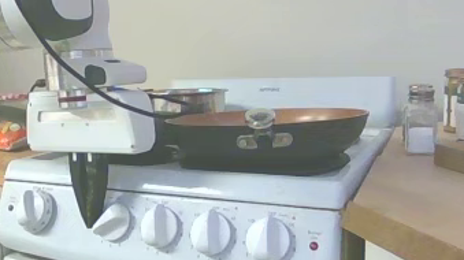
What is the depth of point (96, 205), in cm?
68.3
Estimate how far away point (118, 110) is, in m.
0.622
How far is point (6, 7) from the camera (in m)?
0.551
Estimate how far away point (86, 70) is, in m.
0.626
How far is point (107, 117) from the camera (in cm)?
64.0
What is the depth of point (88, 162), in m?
0.675
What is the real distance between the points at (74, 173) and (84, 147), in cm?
4.6
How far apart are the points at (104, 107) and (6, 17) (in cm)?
15.4
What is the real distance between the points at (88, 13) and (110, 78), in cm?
7.7
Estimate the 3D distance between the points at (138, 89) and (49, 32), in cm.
12.9
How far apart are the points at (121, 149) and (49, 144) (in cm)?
12.5
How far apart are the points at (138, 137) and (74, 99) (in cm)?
9.9
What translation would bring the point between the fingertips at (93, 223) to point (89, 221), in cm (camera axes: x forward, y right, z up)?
-1.2, -0.3, 0.6
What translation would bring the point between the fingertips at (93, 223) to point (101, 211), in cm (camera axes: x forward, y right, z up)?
-0.4, 1.1, 1.6
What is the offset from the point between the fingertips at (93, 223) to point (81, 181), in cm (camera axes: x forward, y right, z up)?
-1.0, -1.4, 5.6
